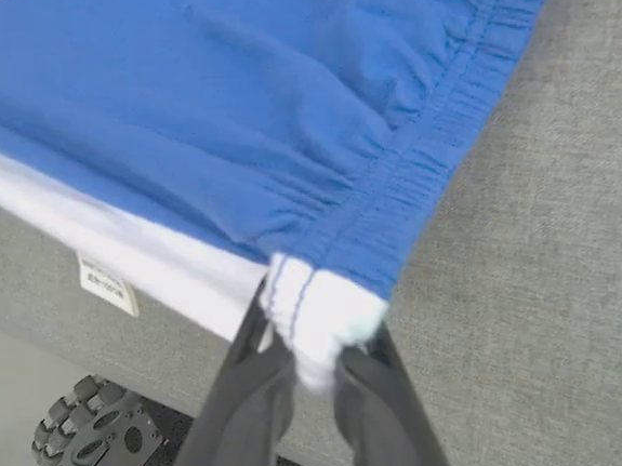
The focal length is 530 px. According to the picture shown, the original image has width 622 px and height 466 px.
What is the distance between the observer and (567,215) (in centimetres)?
15.8

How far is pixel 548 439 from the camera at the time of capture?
0.16 m

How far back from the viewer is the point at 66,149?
177 millimetres

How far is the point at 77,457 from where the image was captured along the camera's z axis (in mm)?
581

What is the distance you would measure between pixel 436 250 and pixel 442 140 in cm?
4.5

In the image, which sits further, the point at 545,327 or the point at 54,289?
the point at 54,289

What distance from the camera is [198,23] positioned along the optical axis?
196 mm

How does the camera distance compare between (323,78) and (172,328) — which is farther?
(172,328)

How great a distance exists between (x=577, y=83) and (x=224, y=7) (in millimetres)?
120

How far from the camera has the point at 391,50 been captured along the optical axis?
0.506ft

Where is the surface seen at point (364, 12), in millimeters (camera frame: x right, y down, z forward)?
(16, -65, 160)

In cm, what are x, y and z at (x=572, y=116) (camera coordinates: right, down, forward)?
(7.6, -3.4, 15.8)

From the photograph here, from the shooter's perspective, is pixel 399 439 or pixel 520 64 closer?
pixel 399 439

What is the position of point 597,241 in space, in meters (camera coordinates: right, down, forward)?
(0.081, 0.002, 0.154)

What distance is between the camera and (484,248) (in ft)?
0.56

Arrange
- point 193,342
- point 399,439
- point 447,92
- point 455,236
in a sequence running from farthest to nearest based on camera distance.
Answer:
point 193,342
point 455,236
point 447,92
point 399,439

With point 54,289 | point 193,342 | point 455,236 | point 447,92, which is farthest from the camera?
point 54,289

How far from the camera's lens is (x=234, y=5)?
19.2 centimetres

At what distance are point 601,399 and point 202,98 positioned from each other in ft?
0.50

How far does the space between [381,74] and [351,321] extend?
0.09m

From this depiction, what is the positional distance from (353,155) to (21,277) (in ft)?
0.79

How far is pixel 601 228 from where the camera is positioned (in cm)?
15.4
